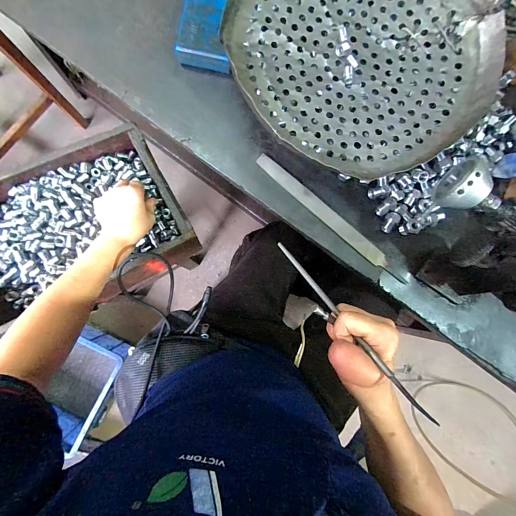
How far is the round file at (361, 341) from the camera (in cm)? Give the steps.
Opposite edges: (277, 244), (432, 422)
True size ≈ 24.8 cm
Apparent size = √((432 - 277)² + (422 - 244)²) = 236 px
Focal length ≈ 270 px
Distance = focal length × true size / apparent size = 270 × 24.8 / 236 = 28.4 cm
